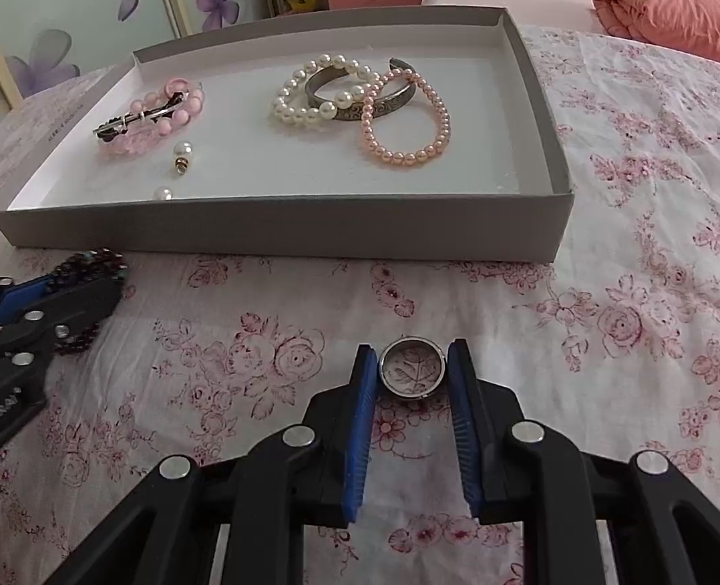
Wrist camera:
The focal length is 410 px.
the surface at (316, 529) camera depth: 4.2 inches
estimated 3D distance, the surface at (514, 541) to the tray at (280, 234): 5.0 inches
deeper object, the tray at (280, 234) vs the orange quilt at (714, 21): The orange quilt
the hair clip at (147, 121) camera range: 9.1 inches
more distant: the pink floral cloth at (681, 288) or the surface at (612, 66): The surface at (612, 66)
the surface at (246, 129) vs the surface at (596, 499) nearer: The surface at (596, 499)
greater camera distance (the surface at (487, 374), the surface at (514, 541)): The surface at (487, 374)
